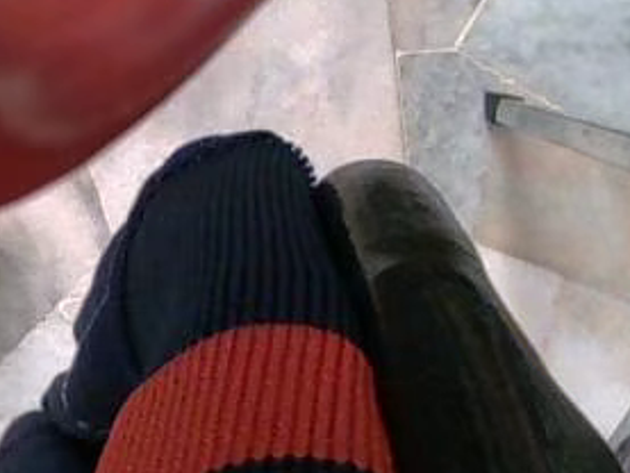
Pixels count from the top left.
Query: What's the camera's distance to the spot at pixel x=537, y=151?
Result: Close to 817 mm.
Query: Work out how far the spot at pixel x=242, y=287 is from the camera's viewpoint.
Result: Approximately 71 mm.
Query: I'd like the distance from the camera to the spot at pixel x=476, y=178.
Result: Estimated at 796 mm.
